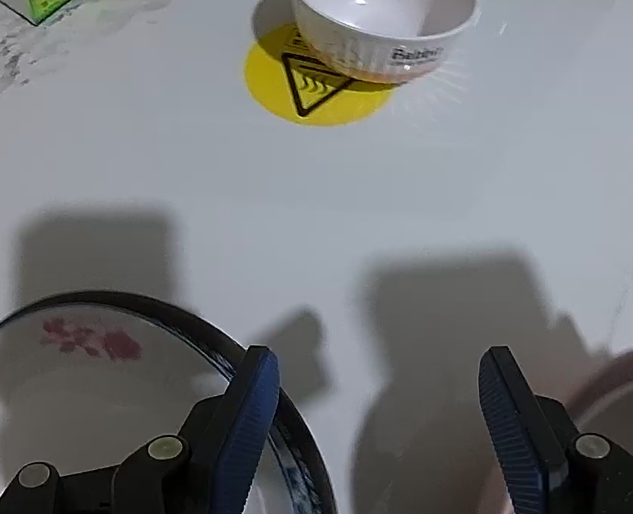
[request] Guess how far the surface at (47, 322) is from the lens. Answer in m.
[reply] about 0.179 meters
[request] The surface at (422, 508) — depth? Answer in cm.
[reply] about 19.4 centimeters
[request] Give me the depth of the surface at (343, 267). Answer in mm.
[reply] about 237 millimeters
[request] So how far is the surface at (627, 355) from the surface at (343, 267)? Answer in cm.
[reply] about 14.1 centimeters
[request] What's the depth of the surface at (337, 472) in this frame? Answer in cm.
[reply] about 19.9 centimeters
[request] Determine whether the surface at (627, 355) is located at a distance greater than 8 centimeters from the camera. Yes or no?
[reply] yes
